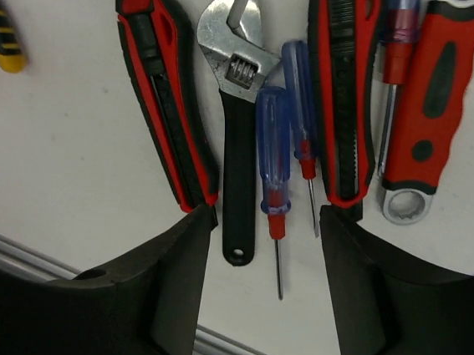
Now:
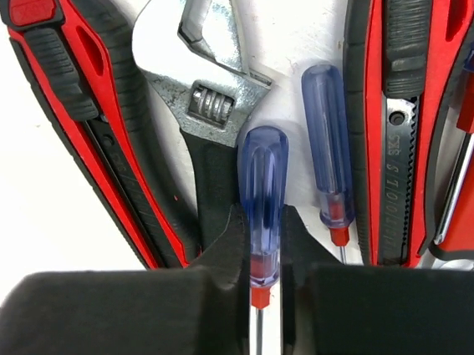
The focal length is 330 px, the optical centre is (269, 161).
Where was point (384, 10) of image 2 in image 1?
[327, 1]
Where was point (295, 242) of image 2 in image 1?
on the gripper
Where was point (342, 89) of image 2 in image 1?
[308, 56]
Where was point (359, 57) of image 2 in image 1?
[315, 31]
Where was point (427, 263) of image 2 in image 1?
[383, 199]
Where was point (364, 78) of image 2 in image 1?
[319, 45]
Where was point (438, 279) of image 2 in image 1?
on the gripper
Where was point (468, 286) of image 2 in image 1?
on the gripper
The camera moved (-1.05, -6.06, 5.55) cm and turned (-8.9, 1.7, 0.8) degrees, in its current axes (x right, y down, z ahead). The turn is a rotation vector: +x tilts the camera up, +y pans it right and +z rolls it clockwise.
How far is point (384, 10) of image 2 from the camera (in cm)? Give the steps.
In image 1: (327, 1)
Lens distortion: small
Without the rotation = (327, 1) rotated by (8.9, -1.7, -0.8) degrees = (319, -68)
Parallax in y = -68 - 10 = -78 px
Pixels from centre = -68 - 161 = -229 px
Depth = (focal length * move down - pixels from centre * move ahead) / parallax = (330 * (-6.06) - (-229) * 5.55) / (-78) = (-1999.8 - (-1270.95)) / (-78) = -728.85 / (-78) = 9.3 cm
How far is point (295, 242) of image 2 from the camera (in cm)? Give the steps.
In image 1: it moves with the camera, so can't triangulate
Depth by eye: about 9.8 cm
